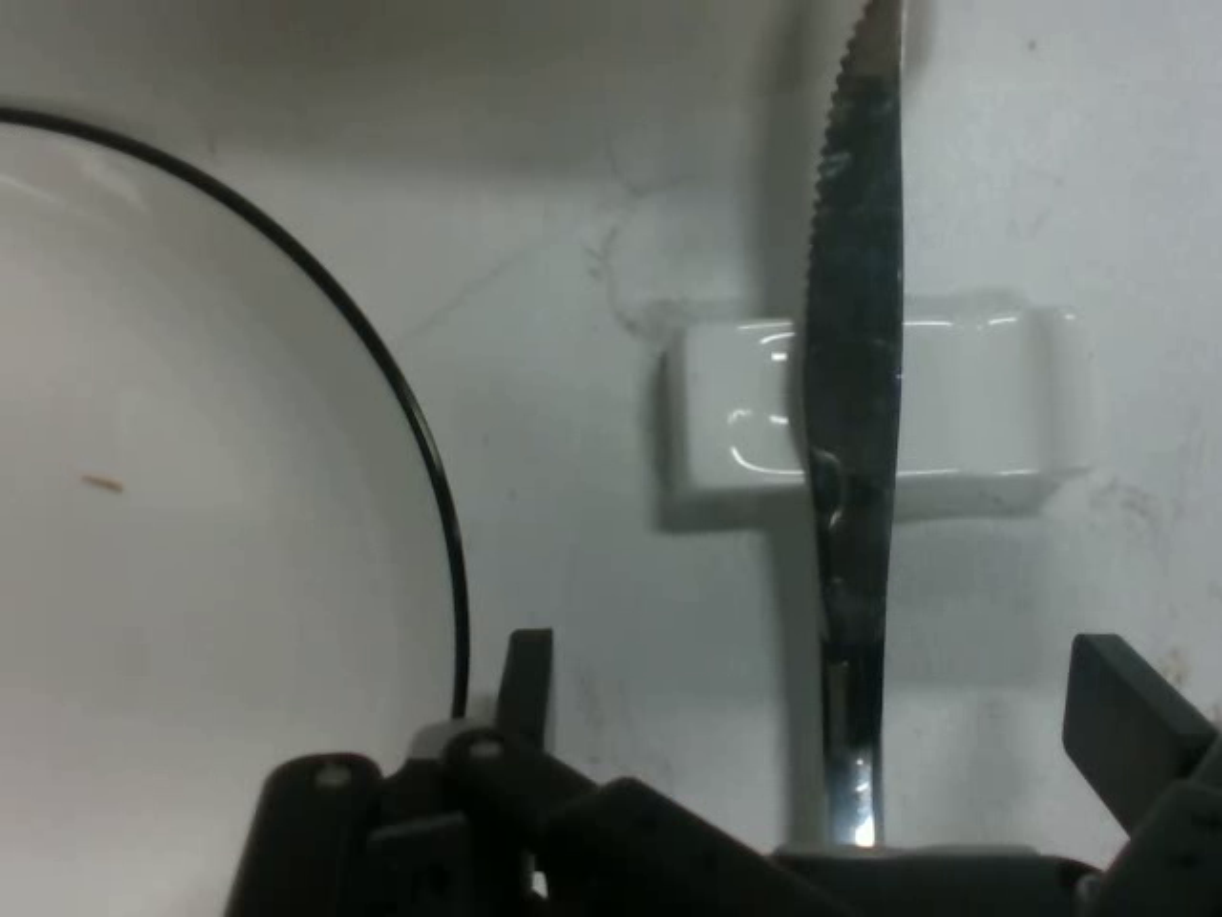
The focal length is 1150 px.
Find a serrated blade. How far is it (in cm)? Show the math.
Pixel: (854, 295)
Edge pixels: (807, 420), (899, 423)
Size in the image = √((899 - 807)² + (423 - 420)²) = 92 px
True size ≈ 1.5 cm
Distance from the camera = focal length × true size / size in the image = 1150 × 1.5 / 92 = 18.8 cm
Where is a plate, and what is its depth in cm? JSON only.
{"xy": [235, 593], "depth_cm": 20.4}
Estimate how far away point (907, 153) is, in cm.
22.1
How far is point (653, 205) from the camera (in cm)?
21.9
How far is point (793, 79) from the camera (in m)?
0.223
